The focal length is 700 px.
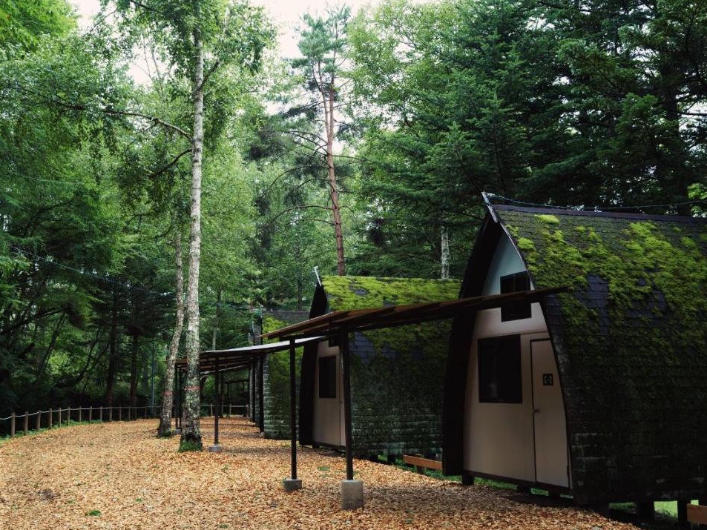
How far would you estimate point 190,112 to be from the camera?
22.3 metres

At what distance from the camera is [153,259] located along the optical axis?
112ft

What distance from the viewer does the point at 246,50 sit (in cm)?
1839

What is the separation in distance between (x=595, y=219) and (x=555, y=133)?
20.9 feet

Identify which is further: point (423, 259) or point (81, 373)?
point (81, 373)

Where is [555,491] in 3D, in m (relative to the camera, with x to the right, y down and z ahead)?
(2.80, 3.15, 9.98)

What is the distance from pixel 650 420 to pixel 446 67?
563 inches

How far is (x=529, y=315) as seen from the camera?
424 inches

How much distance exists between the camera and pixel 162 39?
18.3 metres

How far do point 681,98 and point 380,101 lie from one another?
49.0ft

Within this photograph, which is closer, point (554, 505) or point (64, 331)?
point (554, 505)

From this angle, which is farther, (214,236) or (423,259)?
(214,236)

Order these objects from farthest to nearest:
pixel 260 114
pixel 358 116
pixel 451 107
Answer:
1. pixel 358 116
2. pixel 260 114
3. pixel 451 107

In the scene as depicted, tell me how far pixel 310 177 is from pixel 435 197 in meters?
17.6

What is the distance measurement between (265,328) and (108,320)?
16.0m

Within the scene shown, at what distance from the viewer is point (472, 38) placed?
61.5 feet

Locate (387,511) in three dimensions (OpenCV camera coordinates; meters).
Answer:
(0.43, 3.16, 9.06)

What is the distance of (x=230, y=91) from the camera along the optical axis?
65.9ft

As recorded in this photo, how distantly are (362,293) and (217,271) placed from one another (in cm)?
1573

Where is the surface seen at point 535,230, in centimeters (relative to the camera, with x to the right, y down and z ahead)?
(275, -52, 1075)

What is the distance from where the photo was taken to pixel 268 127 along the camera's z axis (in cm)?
3180

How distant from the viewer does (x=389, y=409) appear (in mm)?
15527

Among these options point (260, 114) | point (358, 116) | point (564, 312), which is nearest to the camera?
point (564, 312)
